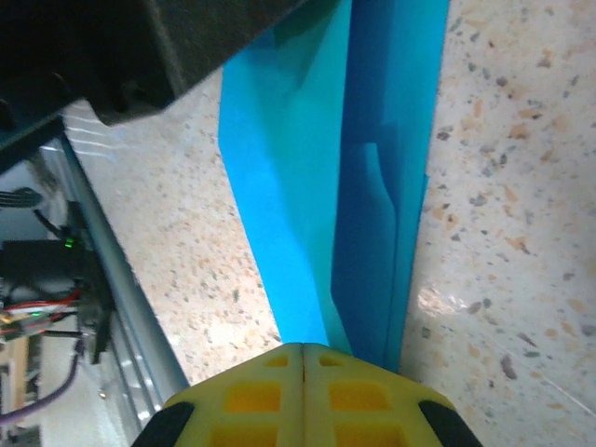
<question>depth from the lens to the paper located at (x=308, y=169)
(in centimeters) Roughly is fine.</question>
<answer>Its depth is about 10 cm.</answer>
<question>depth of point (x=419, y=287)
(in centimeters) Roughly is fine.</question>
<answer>Its depth is about 8 cm.</answer>
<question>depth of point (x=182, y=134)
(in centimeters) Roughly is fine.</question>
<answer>Its depth is about 18 cm.</answer>
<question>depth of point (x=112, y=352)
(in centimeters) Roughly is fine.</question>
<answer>Its depth is about 29 cm.</answer>
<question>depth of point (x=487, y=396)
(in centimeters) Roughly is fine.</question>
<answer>Its depth is about 7 cm.</answer>
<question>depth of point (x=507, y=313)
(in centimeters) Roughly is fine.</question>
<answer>Its depth is about 7 cm.</answer>
